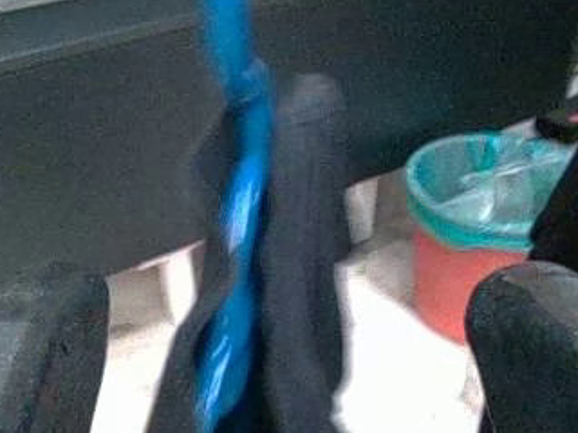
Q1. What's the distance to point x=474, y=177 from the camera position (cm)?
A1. It's about 114 centimeters away.

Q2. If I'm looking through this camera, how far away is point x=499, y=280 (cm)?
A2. Somewhere near 10 centimeters.

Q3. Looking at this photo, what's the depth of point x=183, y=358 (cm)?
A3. Its depth is about 13 centimeters.

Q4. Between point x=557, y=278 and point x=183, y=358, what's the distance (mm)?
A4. approx 70 millimeters

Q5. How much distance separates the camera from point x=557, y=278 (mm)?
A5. About 90 millimeters.

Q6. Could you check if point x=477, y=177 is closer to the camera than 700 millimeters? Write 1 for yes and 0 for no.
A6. 0

